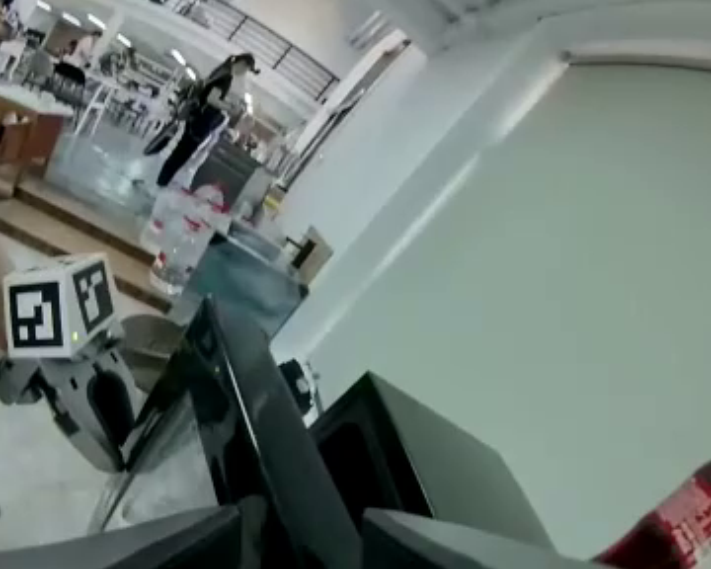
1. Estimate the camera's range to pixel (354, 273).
approximately 145.0 cm
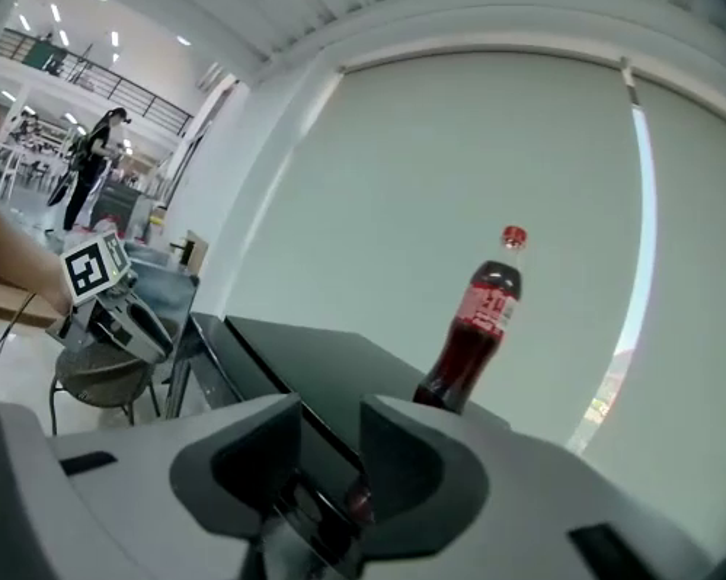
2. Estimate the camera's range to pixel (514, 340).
approximately 58.5 cm
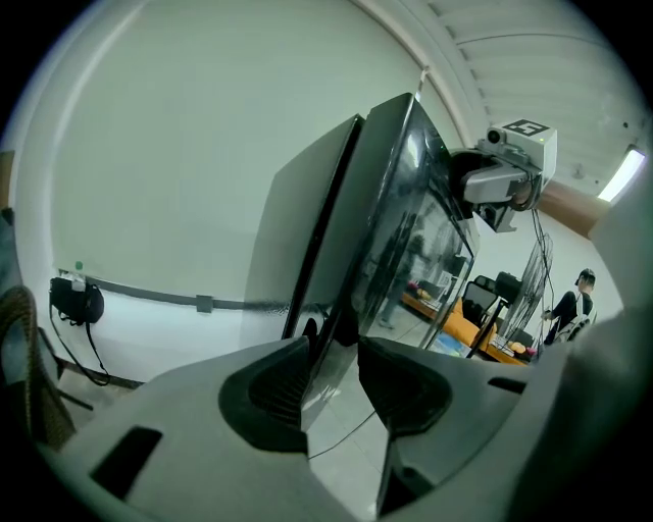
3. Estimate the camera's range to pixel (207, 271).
approximately 59.3 cm
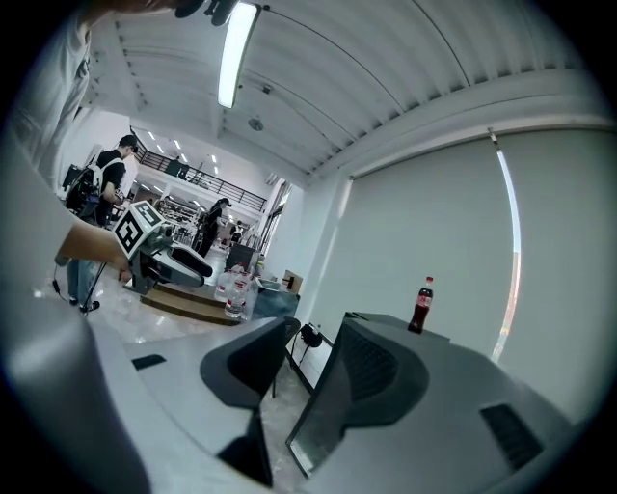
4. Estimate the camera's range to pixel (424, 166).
approximately 106.4 cm
